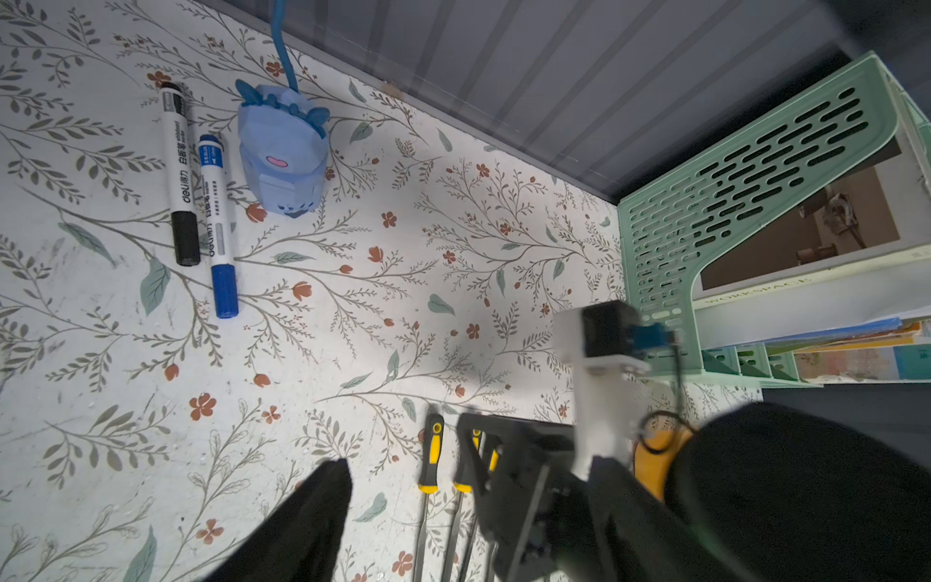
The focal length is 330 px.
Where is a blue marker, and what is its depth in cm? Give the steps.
Location: (208, 146)
Edges: (208, 135), (227, 317)
Size in pixels = √((227 − 208)² + (317 − 135)²) = 183 px
Real size ≈ 14.0 cm
Distance from the camera = focal length × real size / size in pixels = 330 × 14.0 / 183 = 25.2 cm
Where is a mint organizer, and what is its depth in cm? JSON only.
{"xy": [709, 202], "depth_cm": 39.2}
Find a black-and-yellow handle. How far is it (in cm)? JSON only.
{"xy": [434, 419], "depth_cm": 29.5}
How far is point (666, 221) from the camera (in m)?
0.437
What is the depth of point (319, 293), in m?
0.288
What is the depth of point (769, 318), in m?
0.353
